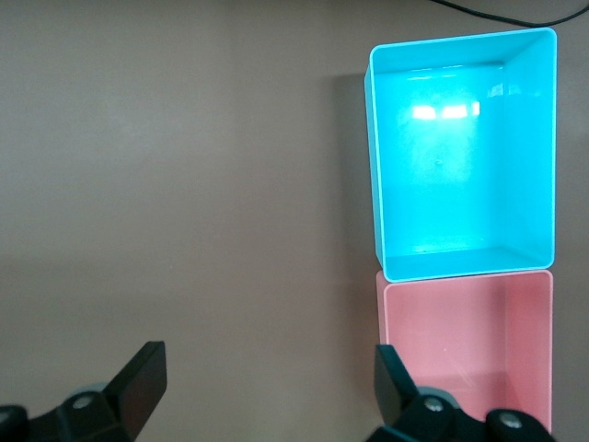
Say the depth of point (21, 277). Report lengths in cm. No need to be exact. Answer in a sentence. I'd estimate 62cm.
For this image, determine the depth of point (515, 319). Report lengths in cm. No need to be exact. Tell me briefly. Somewhere near 60cm.
How far away does point (414, 167) sit from the point where this was shot? Report lengths in cm. No need to be exact. Tell me briefly. 58cm from the camera.
Say how far point (309, 47) is from point (249, 360). Report lengths in cm. No need to be exact. Tell me briefly. About 54cm.
How far does the camera sit from point (299, 256)? Report lengths in cm. No need to be exact. Answer in a sentence. It's roughly 61cm from the lens.
Could you check if point (81, 303) is closer to the camera than 100cm? Write 1 for yes and 0 for no. 1
what is distance of point (309, 47) to the camera
Report lengths in cm. No need to be exact. Tell me briefly. Depth: 56cm.
